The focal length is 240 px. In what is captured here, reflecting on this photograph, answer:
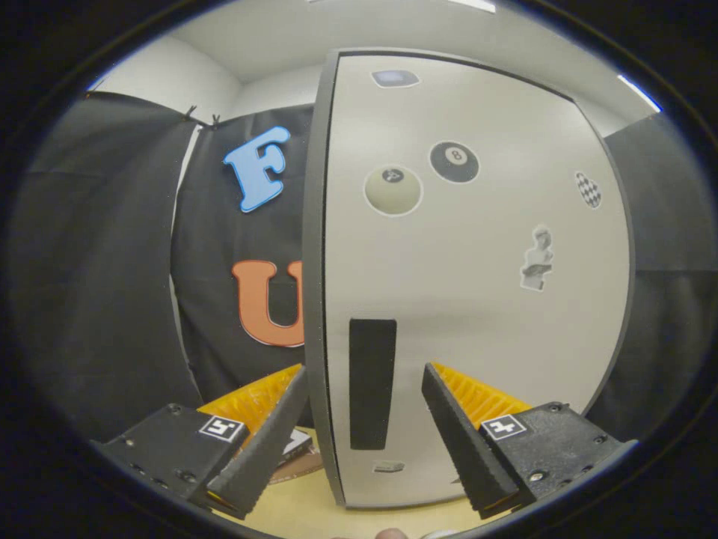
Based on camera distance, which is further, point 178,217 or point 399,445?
point 178,217

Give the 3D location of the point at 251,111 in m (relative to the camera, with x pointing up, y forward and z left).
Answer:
(0.785, 0.759, 0.456)

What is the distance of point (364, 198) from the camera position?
17.8 cm

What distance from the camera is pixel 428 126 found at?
0.571ft

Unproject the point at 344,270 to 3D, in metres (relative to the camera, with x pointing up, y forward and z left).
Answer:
(-0.001, 0.180, 0.011)

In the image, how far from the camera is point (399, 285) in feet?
0.58

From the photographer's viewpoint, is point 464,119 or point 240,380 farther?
point 240,380

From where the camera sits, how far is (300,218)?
0.72 m

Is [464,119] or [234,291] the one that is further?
[234,291]

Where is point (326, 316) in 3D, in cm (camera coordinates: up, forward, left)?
(-4.0, 18.1, 2.5)

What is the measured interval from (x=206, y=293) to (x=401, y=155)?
0.81m

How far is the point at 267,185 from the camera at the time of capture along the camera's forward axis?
0.73 m

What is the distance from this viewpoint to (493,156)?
170mm

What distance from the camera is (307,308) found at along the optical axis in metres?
0.18

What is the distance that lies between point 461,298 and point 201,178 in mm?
971

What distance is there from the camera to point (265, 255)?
727mm

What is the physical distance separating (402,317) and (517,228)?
0.13 m

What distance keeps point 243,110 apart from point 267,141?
325mm

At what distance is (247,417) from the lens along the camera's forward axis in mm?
79

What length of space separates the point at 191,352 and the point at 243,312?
33.2 centimetres

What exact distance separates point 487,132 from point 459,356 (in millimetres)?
231
